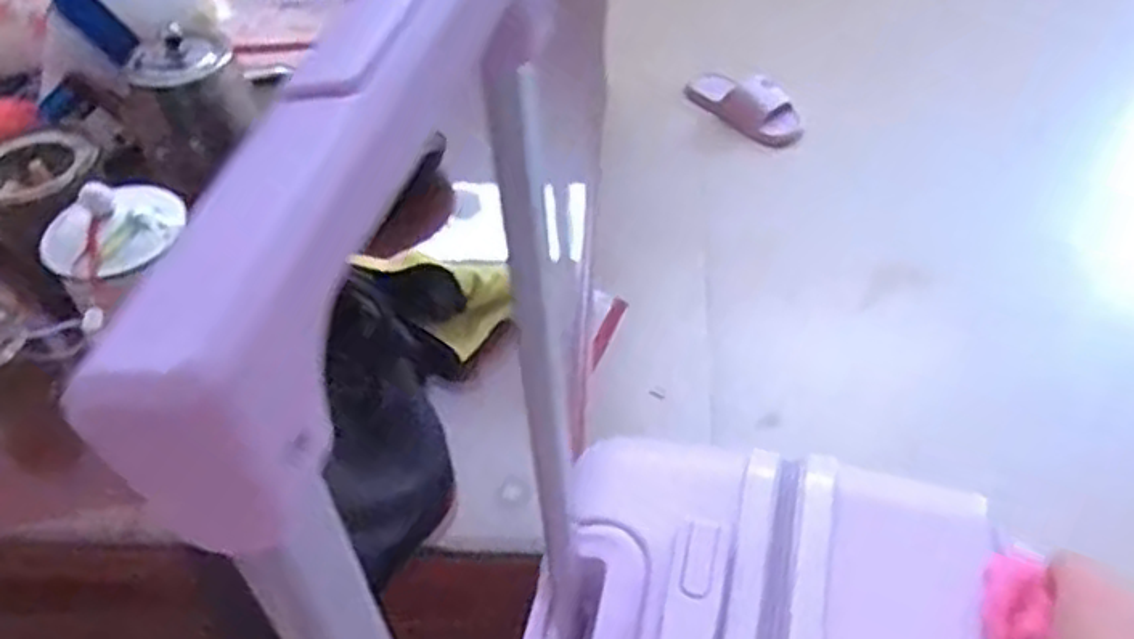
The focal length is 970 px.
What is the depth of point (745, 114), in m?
1.529
